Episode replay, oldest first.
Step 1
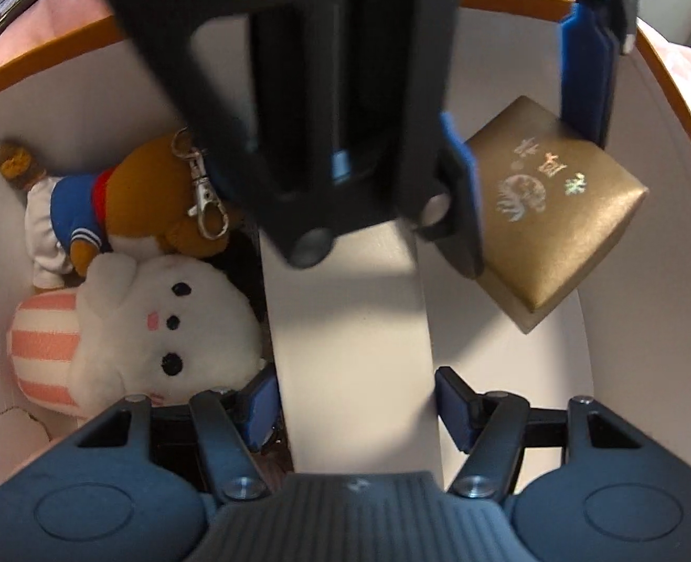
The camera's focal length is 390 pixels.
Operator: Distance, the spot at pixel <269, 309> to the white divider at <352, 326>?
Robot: 1.1 inches
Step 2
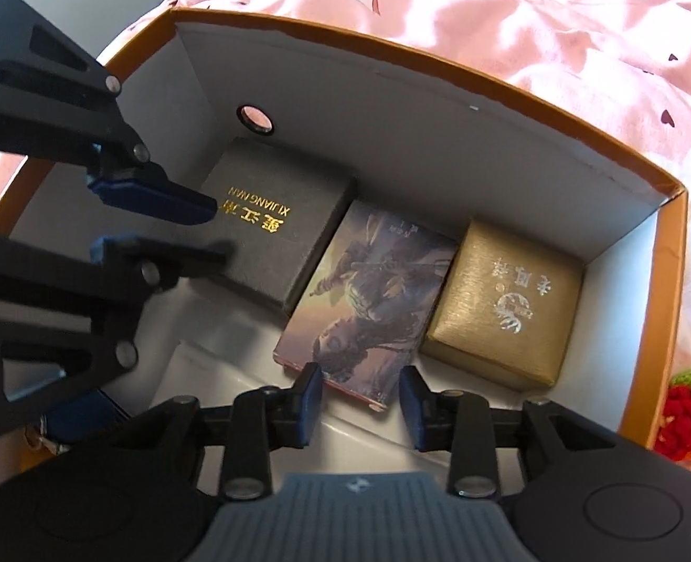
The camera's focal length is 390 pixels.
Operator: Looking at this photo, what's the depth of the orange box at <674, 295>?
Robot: 3.1 inches
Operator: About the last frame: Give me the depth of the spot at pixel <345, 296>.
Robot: 7.1 inches
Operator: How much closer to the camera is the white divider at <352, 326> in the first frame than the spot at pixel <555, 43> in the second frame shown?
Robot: 4.0 inches
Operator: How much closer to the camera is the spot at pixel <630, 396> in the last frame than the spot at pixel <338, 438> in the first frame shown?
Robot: 1.7 inches
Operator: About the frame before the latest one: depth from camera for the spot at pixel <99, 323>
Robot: 5.1 inches
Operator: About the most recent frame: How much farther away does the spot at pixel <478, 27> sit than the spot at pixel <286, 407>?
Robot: 5.9 inches
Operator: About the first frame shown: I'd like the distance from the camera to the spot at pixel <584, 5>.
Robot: 2.9 inches
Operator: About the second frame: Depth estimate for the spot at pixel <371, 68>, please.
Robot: 4.9 inches
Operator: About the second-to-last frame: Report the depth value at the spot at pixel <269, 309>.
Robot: 5.0 inches
